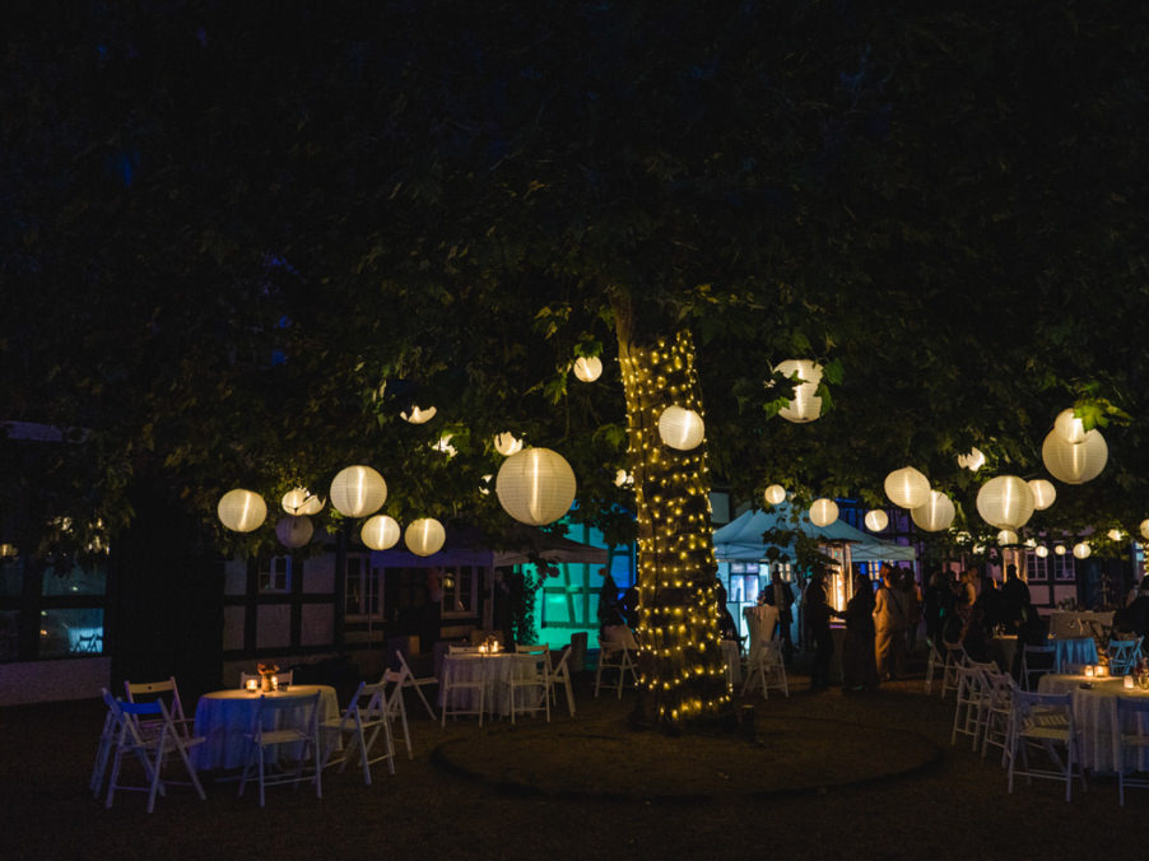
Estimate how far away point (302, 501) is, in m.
9.81
